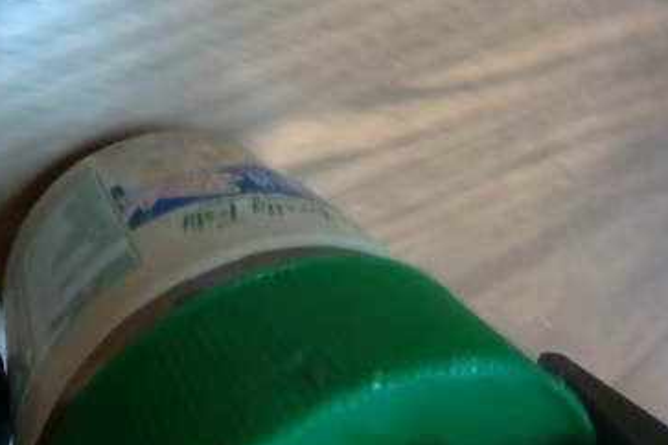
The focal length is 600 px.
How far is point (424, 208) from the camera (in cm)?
17.8
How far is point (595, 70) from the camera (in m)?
0.201
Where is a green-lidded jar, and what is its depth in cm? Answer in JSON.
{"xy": [273, 377], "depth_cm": 5.9}
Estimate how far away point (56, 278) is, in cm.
9.1
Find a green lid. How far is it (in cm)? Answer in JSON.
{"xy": [322, 390], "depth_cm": 5.6}
